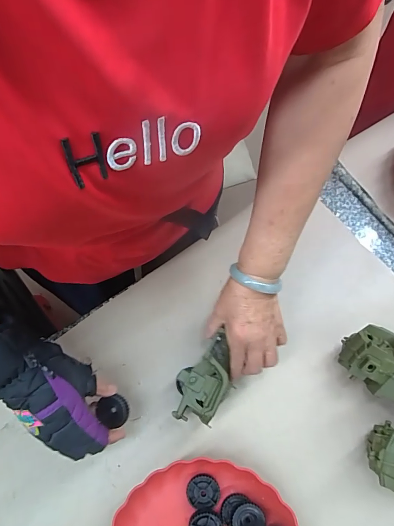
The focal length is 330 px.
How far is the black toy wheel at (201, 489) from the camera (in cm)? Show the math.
Edge pixels: (203, 474), (203, 510)
Physical size ≈ 4.8 cm
Apparent size = 510 - 474 = 36 px
Depth = focal length × physical size / apparent size = 330 × 4.8 / 36 = 44.0 cm
